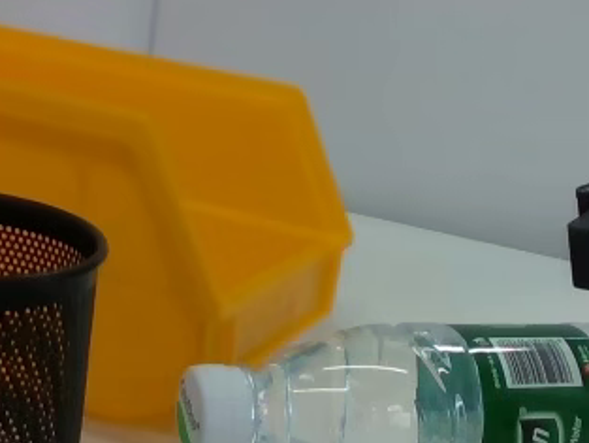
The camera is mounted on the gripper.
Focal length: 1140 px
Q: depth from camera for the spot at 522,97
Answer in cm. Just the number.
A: 79.0
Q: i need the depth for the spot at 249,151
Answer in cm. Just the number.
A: 52.1
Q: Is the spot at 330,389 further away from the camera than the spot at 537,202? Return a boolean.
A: false
